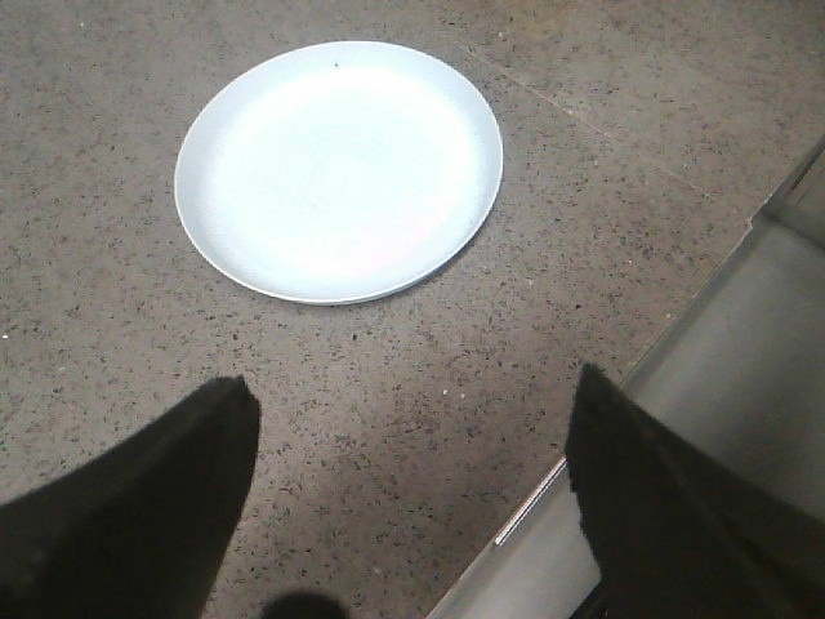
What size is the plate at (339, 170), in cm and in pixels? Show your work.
True size ≈ 18.2 cm
Edges: (175, 172), (500, 172)
Size in the image = 500 − 175 = 325 px
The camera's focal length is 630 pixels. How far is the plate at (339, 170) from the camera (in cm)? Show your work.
Depth = focal length × true size ÷ size in the image = 630 × 18.2 ÷ 325 = 35.3 cm
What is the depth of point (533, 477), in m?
0.284
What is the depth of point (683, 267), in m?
0.330
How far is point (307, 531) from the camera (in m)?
0.279
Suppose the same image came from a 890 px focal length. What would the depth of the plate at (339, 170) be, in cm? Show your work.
Depth = focal length × true size ÷ size in the image = 890 × 18.2 ÷ 325 = 49.8 cm
